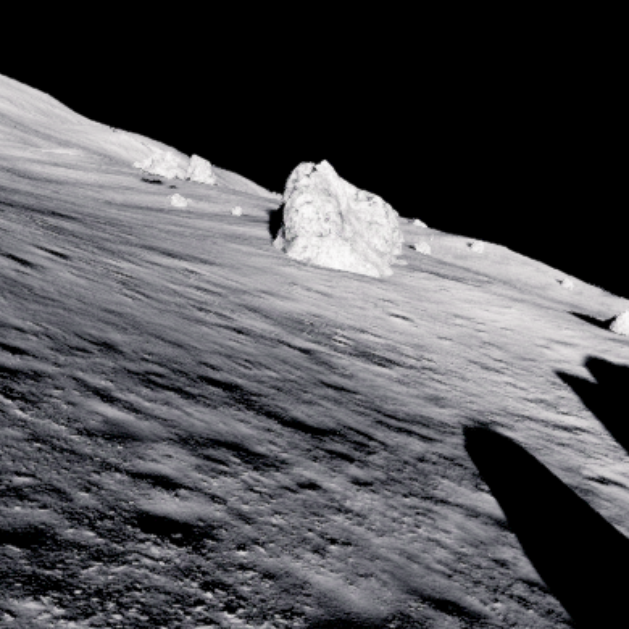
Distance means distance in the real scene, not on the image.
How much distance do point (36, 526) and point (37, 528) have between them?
0.03 meters

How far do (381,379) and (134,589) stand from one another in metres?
13.3

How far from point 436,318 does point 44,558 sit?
2795 centimetres

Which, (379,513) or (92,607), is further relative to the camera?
(379,513)

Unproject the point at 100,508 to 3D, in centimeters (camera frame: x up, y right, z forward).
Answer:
(-204, -218, 548)

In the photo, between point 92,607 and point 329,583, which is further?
point 329,583

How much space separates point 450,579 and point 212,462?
12.3 feet

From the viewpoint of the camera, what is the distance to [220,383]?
11358 millimetres

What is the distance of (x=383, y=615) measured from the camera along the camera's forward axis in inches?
207

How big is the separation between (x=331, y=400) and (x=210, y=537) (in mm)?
7734

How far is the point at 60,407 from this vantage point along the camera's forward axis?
7557 mm

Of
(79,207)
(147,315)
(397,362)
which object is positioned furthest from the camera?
(79,207)

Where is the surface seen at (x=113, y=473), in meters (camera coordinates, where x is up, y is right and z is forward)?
(-1.92, -2.34, 6.31)

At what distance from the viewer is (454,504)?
9.44 m

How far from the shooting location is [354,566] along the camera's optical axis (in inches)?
238

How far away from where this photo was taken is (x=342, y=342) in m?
20.3

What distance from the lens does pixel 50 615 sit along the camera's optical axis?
12.7 ft

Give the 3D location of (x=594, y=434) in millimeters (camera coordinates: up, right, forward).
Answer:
(-4935, 11484, 19521)

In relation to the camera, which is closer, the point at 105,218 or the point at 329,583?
the point at 329,583

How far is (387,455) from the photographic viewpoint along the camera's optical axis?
1077cm

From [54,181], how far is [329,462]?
62.5 meters

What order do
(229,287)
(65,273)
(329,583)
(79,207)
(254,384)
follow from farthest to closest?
(79,207) → (229,287) → (65,273) → (254,384) → (329,583)

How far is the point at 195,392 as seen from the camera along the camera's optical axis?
1022cm
